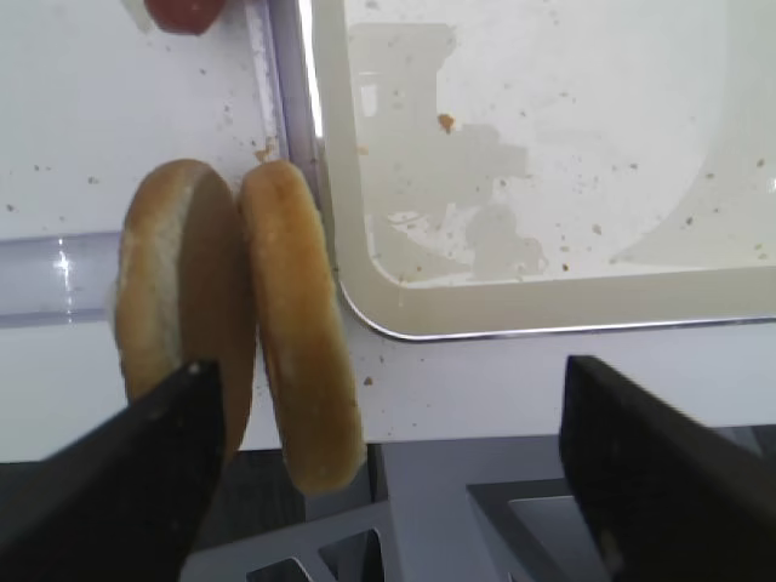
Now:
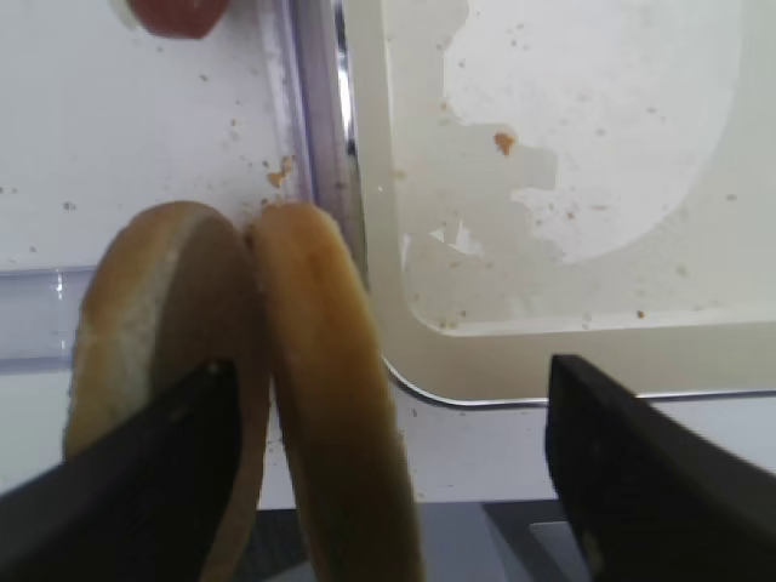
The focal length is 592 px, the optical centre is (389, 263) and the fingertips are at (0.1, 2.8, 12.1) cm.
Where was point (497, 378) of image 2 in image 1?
[447, 319]
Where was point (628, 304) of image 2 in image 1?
[556, 259]
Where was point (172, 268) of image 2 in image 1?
[189, 199]
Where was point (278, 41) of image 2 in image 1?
[262, 41]
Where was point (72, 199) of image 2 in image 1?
[94, 174]
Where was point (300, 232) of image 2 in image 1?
[272, 172]
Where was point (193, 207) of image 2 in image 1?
[199, 163]
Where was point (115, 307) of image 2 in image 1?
[151, 219]
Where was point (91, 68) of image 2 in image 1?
[109, 62]
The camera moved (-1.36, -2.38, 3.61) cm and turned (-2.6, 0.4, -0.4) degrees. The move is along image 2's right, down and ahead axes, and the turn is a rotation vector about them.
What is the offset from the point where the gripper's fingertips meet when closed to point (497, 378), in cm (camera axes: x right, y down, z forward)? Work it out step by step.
In image 1: (447, 319)
Lens distortion: small
Without the rotation = (447, 319) rotated by (2.6, -0.4, 0.4) degrees = (442, 292)
Shift in y = 292 - 378 = -86 px
Pixels from centre = 292 - 263 = 29 px
Depth = (focal length · move down - pixels from centre · move ahead) / shift = (592 · (-2.38) - 29 · 3.61) / (-86) = (-1408.96 - 104.69) / (-86) = -1513.65 / (-86) = 17.6 cm
Right of the camera = (x - centre x) · depth / focal length = (497 - 389) · 17.6 / 592 = 3.2 cm
Down from the camera = (y - centre y) · depth / focal length = (378 - 263) · 17.6 / 592 = 3.4 cm
From the fingertips = (right, down, depth) - fingertips = (3.2, 3.4, 17.6) - (0.1, 2.8, 12.1) = (3.1, 0.6, 5.5) cm
Between the fingers? no
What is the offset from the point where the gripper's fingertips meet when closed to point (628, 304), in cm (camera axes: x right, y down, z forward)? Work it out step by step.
In image 1: (556, 259)
Lens distortion: small
Without the rotation = (556, 259) rotated by (2.6, -0.4, 0.4) degrees = (552, 233)
Shift in x = 552 - 628 = -76 px
Pixels from centre = 552 - 389 = 163 px
Depth = (focal length · move right - pixels from centre · move ahead) / shift = (592 · (-1.36) - 163 · 3.61) / (-76) = (-805.12 - 588.43) / (-76) = -1393.55 / (-76) = 18.3 cm
Right of the camera = (x - centre x) · depth / focal length = (628 - 389) · 18.3 / 592 = 7.4 cm
Down from the camera = (y - centre y) · depth / focal length = (304 - 263) · 18.3 / 592 = 1.3 cm
From the fingertips = (right, down, depth) - fingertips = (7.4, 1.3, 18.3) - (0.1, 2.8, 12.1) = (7.3, -1.5, 6.2) cm
Between the fingers? no
